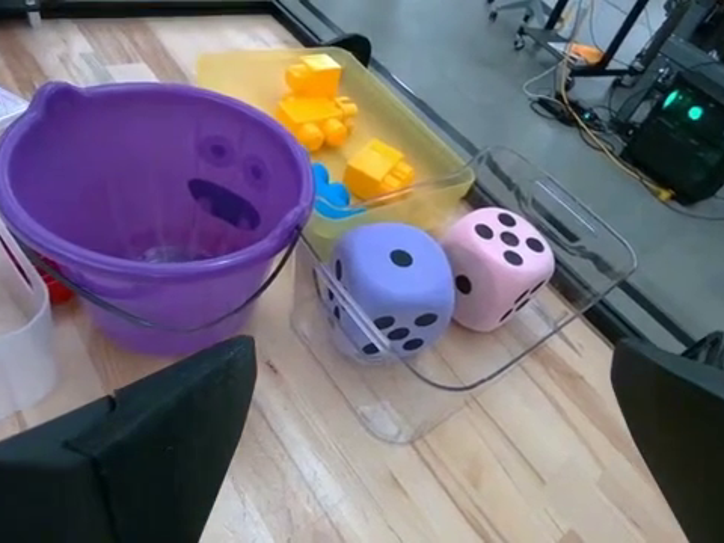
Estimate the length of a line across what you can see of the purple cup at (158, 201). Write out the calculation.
Actual size ≈ 16.6 cm
Edges: (32, 102), (264, 285)
Size in pixels = √((264 - 32)² + (285 - 102)²) = 295 px
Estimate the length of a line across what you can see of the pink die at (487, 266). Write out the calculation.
Actual size ≈ 8.8 cm
Edges: (449, 228), (524, 303)
Size in pixels = √((524 - 449)² + (303 - 228)²) = 106 px
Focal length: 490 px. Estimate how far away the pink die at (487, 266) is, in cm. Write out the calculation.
Distance from the camera = focal length × actual size / size in pixels = 490 × 8.8 / 106 = 40.7 cm
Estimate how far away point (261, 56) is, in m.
0.534
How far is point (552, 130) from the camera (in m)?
2.759
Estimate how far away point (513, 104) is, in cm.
282.2
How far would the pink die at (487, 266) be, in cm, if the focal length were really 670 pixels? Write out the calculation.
Distance from the camera = focal length × actual size / size in pixels = 670 × 8.8 / 106 = 55.6 cm
